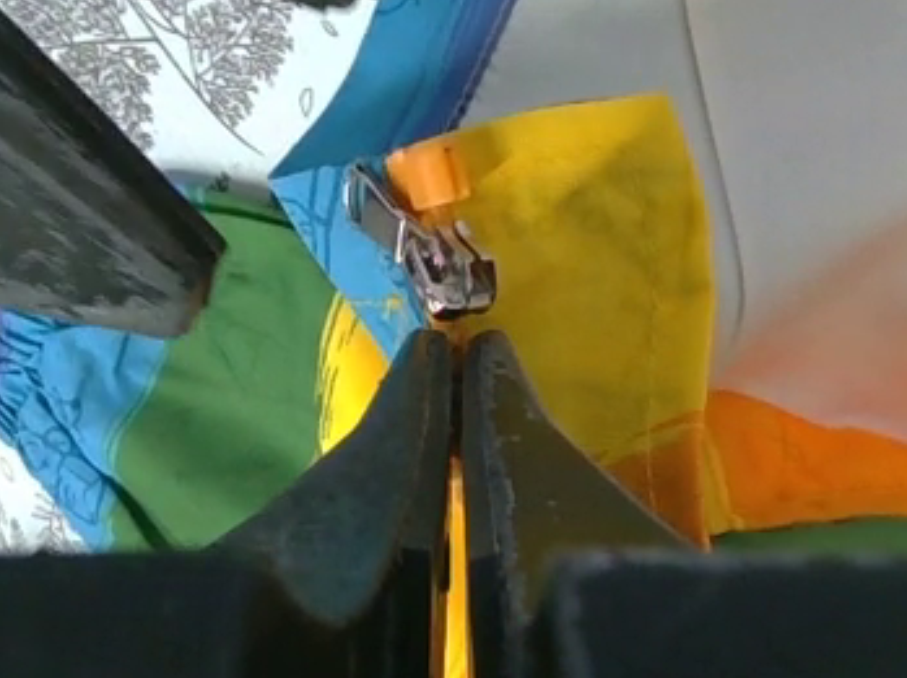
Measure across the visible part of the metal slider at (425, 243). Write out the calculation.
Physical size: about 2.4 cm
Edges: (365, 169), (480, 311)
Size in the image = sqrt((480 - 365)^2 + (311 - 169)^2) = 183 px
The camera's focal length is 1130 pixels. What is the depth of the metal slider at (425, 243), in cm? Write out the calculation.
Distance = focal length * physical size / size in the image = 1130 * 2.4 / 183 = 14.8 cm
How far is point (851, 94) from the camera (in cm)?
18.7
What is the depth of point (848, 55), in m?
0.187
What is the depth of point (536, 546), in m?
0.078
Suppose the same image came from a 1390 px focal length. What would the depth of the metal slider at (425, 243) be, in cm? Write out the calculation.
Distance = focal length * physical size / size in the image = 1390 * 2.4 / 183 = 18.2 cm
